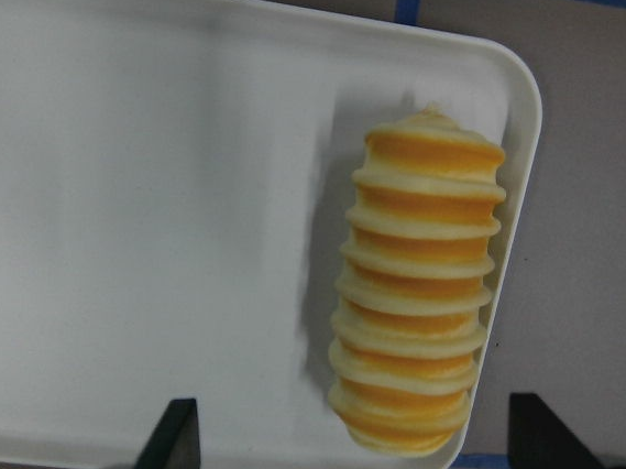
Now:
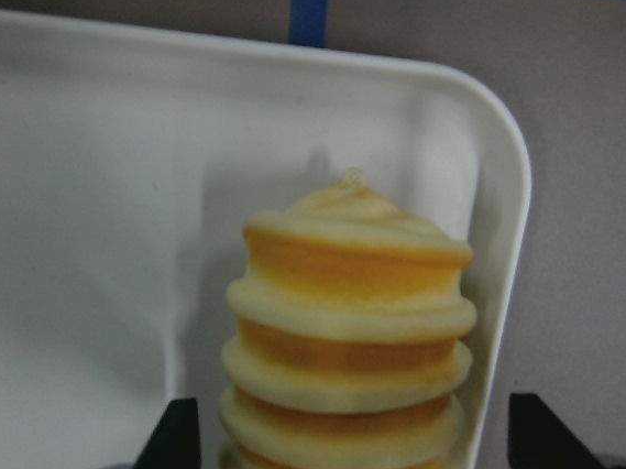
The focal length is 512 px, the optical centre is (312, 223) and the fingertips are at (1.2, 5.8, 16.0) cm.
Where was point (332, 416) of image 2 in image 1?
[422, 241]
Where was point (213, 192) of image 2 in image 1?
[340, 117]
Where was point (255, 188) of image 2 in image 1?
[366, 115]
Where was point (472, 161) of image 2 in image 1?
[504, 104]
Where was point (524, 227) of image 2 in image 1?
[536, 148]
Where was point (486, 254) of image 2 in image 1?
[511, 165]
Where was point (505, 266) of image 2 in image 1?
[522, 173]
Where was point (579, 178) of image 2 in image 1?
[573, 120]
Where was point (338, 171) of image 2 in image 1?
[420, 106]
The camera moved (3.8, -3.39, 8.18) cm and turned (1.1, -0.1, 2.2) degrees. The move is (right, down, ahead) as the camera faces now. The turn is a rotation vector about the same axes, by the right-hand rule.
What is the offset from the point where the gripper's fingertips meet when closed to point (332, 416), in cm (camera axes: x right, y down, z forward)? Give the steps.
In image 1: (422, 241)
Lens distortion: small
With the camera's turn undone = (422, 241) rotated by (-1.1, 0.1, -2.2) degrees = (424, 247)
Shift in y = 247 - 416 = -169 px
Pixels from centre = 247 - 223 = 24 px
Depth = (focal length * move down - pixels from centre * move ahead) / shift = (512 * (-3.39) - 24 * 8.18) / (-169) = (-1735.68 - 196.32) / (-169) = -1932 / (-169) = 11.4 cm
Right of the camera = (x - centre x) * depth / focal length = (332 - 312) * 11.4 / 512 = 0.4 cm
Down from the camera = (y - centre y) * depth / focal length = (416 - 223) * 11.4 / 512 = 4.3 cm
From the fingertips = (right, down, depth) - fingertips = (0.4, 4.3, 11.4) - (1.2, 5.8, 16.0) = (-0.8, -1.5, -4.6) cm
Between the fingers? no
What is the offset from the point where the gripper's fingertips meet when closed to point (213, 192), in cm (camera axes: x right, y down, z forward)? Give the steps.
In image 1: (340, 117)
Lens distortion: small
With the camera's turn undone = (340, 117) rotated by (-1.1, 0.1, -2.2) degrees = (337, 126)
Shift in x = 337 - 213 = 124 px
Pixels from centre = 337 - 312 = 25 px
Depth = (focal length * move right - pixels from centre * move ahead) / shift = (512 * 3.8 - 25 * 8.18) / 124 = (1945.6 - 204.5) / 124 = 1741.1 / 124 = 14.0 cm
Right of the camera = (x - centre x) * depth / focal length = (213 - 312) * 14.0 / 512 = -2.7 cm
Down from the camera = (y - centre y) * depth / focal length = (192 - 223) * 14.0 / 512 = -0.8 cm
From the fingertips = (right, down, depth) - fingertips = (-2.7, -0.8, 14.0) - (1.2, 5.8, 16.0) = (-3.9, -6.6, -2.0) cm
Between the fingers? no
